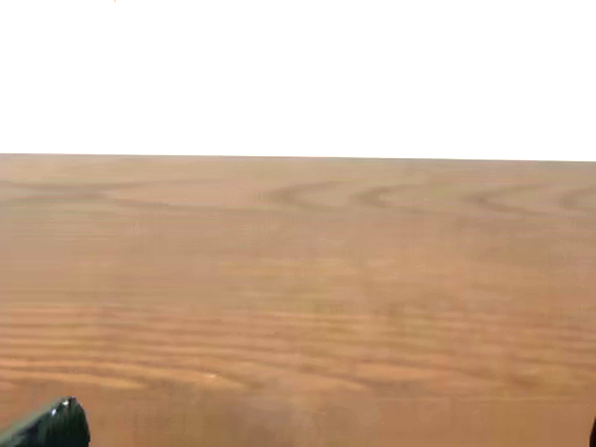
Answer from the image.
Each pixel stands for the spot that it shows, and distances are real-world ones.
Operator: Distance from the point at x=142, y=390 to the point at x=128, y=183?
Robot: ~29.0 centimetres
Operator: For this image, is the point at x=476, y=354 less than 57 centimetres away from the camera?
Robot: yep
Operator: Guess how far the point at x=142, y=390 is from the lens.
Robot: ~32.1 centimetres
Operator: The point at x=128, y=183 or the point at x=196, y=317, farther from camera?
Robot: the point at x=128, y=183
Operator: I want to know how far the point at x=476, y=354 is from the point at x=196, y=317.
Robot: ~19.2 centimetres
